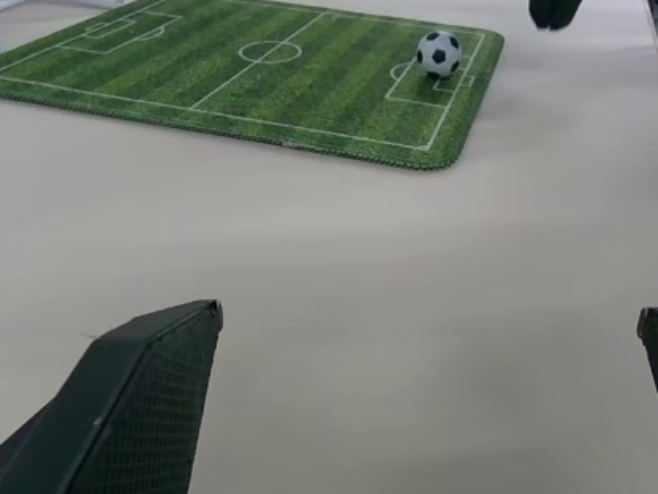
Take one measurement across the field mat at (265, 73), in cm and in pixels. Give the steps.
Physical span ≈ 22.1 cm
Endpoints: (30, 42), (481, 103)
Apparent span = √((481 − 30)² + (103 − 42)²) = 455 px
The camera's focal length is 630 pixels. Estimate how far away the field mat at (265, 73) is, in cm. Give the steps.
Distance from the camera = focal length × physical span ÷ apparent span = 630 × 22.1 ÷ 455 = 30.6 cm
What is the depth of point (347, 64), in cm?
30.6
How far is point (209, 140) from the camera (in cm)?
24.1
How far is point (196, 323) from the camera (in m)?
0.093
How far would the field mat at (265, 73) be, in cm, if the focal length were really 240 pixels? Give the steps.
Distance from the camera = focal length × physical span ÷ apparent span = 240 × 22.1 ÷ 455 = 11.7 cm
